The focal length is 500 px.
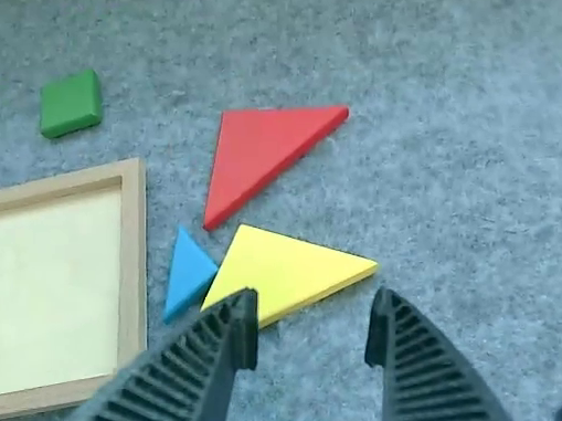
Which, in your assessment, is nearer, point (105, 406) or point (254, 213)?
point (105, 406)

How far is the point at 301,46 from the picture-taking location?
0.953ft

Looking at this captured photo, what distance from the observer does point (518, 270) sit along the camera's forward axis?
0.208 meters

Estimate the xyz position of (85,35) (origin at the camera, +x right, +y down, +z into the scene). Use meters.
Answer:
(-0.130, -0.116, 0.335)

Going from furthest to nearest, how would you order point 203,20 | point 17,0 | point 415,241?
point 17,0 > point 203,20 > point 415,241

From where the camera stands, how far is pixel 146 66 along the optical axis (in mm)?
309

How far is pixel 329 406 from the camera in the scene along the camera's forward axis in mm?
201

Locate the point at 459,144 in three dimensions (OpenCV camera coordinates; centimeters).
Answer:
(8.7, -3.2, 24.0)

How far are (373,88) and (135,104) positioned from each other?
139 mm

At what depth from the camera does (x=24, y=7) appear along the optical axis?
0.364 metres

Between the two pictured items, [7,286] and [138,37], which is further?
[138,37]

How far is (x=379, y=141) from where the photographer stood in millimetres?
250

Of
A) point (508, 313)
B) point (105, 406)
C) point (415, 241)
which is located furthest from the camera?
point (415, 241)

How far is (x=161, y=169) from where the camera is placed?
0.889ft

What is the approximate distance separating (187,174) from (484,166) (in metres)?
0.149

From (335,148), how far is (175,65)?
119mm

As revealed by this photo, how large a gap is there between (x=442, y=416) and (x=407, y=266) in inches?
5.42

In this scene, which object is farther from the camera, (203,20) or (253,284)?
(203,20)

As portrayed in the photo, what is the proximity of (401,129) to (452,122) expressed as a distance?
2.5cm

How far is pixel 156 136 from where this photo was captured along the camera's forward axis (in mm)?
282

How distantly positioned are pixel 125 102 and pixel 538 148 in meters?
0.226

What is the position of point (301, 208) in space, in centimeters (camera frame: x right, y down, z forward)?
(1.0, -0.1, 24.3)

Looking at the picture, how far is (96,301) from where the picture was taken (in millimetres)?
241
